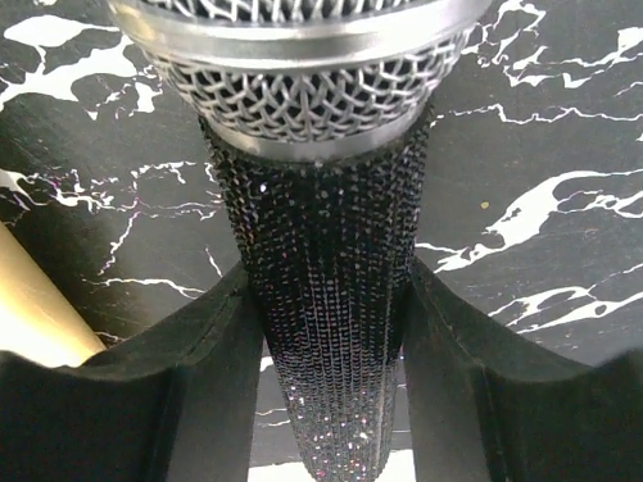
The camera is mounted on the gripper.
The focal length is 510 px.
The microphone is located 10.2 centimeters from the end effector's fingertips.
